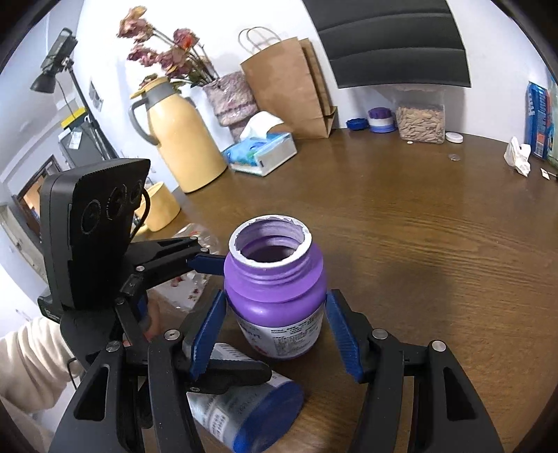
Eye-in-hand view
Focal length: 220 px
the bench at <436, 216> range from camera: 0.196 m
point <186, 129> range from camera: 0.424 m
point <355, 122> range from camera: 0.437 m
